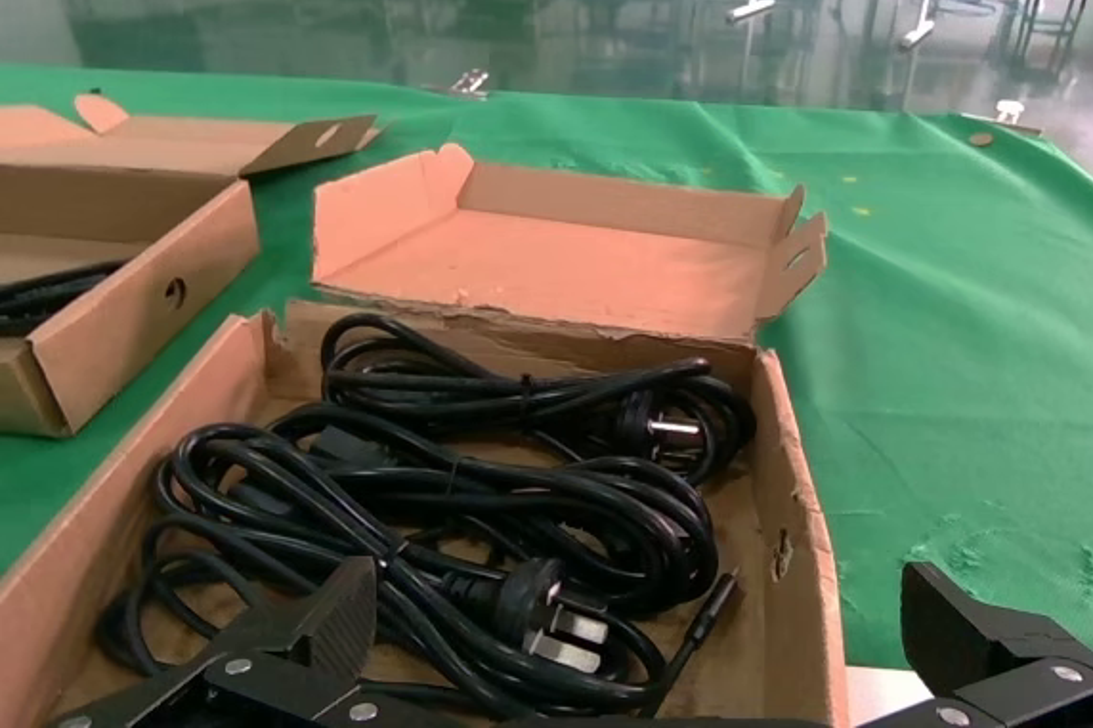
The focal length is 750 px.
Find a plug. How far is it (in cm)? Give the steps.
Location: (524, 608)
Edge pixels: (450, 574), (608, 629)
Span in the image = √((608 - 450)² + (629 - 574)²) = 167 px
Physical span ≈ 5.6 cm
Depth = focal length · physical span / span in the image = 750 · 5.6 / 167 = 25.1 cm
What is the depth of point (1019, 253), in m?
0.494
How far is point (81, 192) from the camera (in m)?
0.478
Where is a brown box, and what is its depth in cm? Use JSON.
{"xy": [142, 192], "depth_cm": 47.2}
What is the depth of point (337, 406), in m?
0.325
